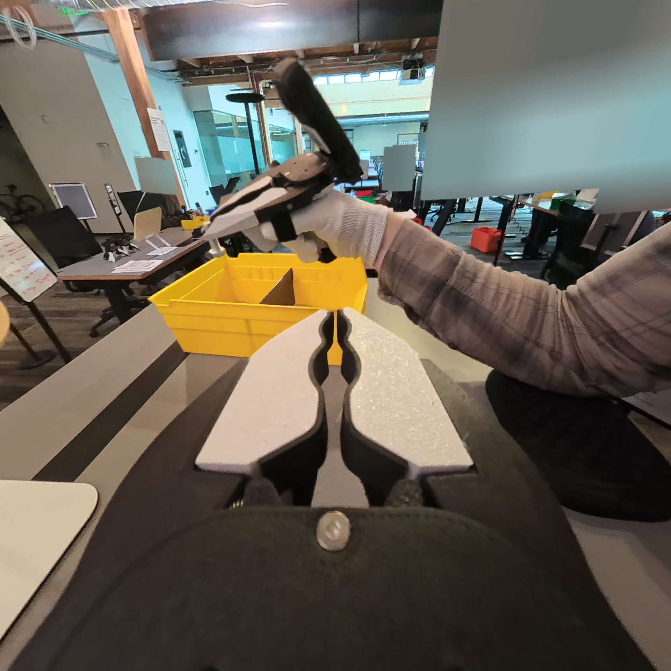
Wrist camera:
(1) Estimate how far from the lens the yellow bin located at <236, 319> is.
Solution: 387 mm.
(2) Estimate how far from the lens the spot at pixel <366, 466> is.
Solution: 70 mm.
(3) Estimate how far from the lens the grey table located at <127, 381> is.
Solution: 405 mm.
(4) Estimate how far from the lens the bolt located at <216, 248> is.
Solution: 347 mm.
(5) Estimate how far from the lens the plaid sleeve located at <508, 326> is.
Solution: 313 mm.
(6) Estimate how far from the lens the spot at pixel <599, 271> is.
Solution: 299 mm.
